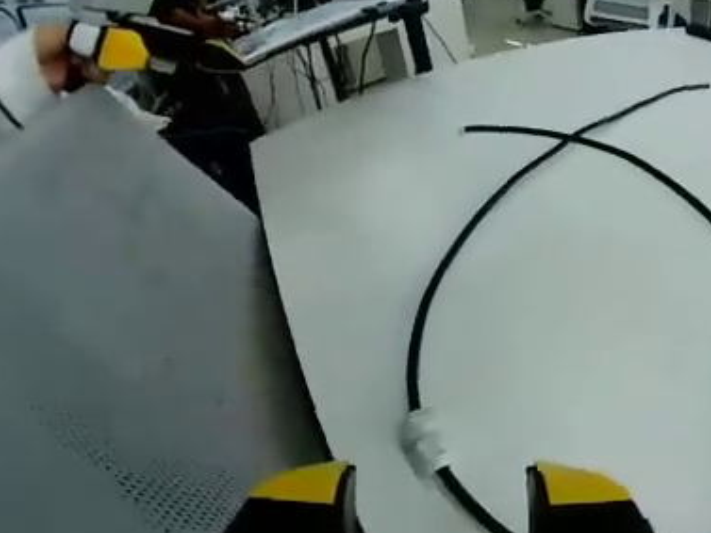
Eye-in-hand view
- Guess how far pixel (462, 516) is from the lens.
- 15.4cm
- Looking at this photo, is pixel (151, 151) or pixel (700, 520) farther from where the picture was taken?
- Pixel (151, 151)
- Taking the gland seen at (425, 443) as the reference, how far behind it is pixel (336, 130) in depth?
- 33.5cm
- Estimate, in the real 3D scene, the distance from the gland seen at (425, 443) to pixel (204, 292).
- 20.1cm
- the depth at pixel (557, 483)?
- 8.1cm
